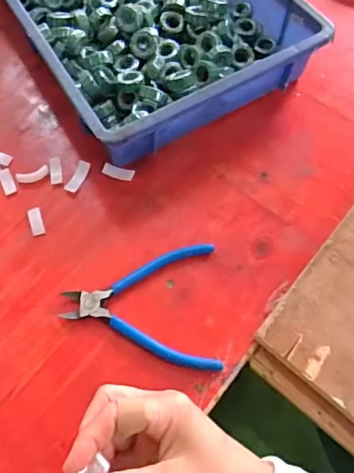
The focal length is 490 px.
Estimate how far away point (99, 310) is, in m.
0.45
